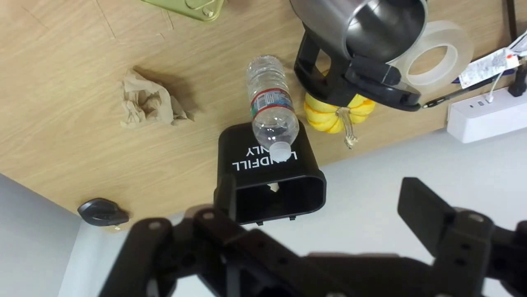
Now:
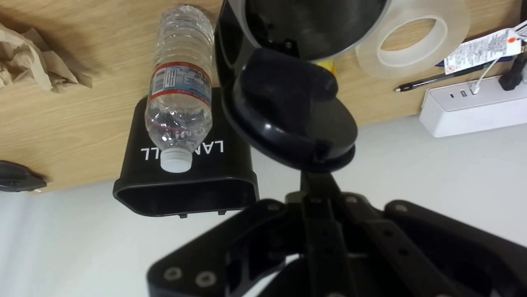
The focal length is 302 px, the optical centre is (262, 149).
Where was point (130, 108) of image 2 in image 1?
[211, 140]
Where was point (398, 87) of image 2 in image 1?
[425, 104]
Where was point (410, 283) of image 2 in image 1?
on the gripper
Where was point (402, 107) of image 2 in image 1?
[431, 122]
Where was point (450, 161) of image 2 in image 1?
[481, 164]
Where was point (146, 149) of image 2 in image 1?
[236, 163]
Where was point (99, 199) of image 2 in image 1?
hidden
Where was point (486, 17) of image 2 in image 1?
[485, 42]
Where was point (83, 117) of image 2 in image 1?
[174, 151]
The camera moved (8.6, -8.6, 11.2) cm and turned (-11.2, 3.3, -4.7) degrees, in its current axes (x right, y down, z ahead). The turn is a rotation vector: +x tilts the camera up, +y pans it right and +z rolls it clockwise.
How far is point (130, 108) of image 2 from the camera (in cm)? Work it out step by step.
Same point in image 1: (211, 140)
Lens distortion: small
With the camera's turn undone = (211, 140) rotated by (11.2, -3.3, 4.7) degrees = (195, 74)
Parallax in x = 195 - 130 = 65 px
Pixels from centre = 195 - 262 = -67 px
Depth = (focal length × move right - pixels from centre × move ahead) / parallax = (302 × 8.6 - (-67) × 11.2) / 65 = (2597.2 - (-750.4)) / 65 = 3347.6 / 65 = 51.5 cm
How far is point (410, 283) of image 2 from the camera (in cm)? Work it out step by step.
Same point in image 1: it moves with the camera, so can't triangulate
Depth ≈ 7.5 cm
